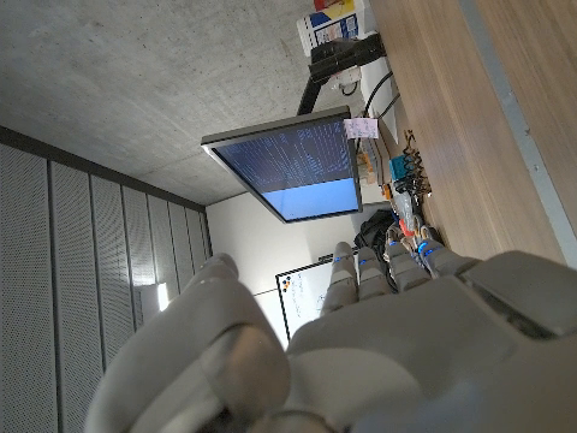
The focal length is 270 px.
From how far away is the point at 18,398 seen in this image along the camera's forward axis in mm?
1156

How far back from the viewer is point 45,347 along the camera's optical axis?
1.292 m

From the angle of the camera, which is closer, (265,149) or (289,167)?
(265,149)

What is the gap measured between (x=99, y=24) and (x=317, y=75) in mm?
878

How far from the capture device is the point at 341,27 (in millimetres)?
905

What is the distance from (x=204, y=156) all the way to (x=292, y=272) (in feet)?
3.457

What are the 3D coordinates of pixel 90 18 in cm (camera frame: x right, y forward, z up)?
(-67.4, 101.3, 62.6)

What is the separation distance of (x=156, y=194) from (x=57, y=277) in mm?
969

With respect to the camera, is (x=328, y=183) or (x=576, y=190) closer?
(x=576, y=190)

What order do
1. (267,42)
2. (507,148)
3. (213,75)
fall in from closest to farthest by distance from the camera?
(507,148) < (267,42) < (213,75)

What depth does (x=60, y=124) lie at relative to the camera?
1.471 metres

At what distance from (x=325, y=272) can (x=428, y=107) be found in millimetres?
1833

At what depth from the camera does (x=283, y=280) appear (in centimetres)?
220.6

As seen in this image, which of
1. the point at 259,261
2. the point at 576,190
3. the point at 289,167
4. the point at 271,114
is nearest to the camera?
the point at 576,190

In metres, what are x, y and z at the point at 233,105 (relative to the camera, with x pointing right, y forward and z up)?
(-0.300, 1.566, 0.576)

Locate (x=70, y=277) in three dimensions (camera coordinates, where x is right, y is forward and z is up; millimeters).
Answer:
(-1114, 1491, -290)

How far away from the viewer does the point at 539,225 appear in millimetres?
201

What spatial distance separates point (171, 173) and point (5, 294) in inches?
44.58

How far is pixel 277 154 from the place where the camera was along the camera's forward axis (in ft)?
2.469

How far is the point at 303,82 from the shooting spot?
58.29 inches

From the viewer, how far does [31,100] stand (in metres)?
1.307

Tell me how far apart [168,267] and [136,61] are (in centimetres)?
139.7
